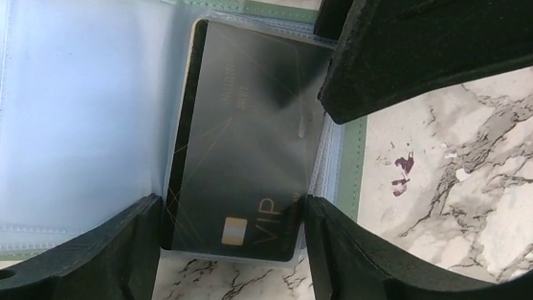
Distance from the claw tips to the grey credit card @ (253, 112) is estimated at 4 cm.
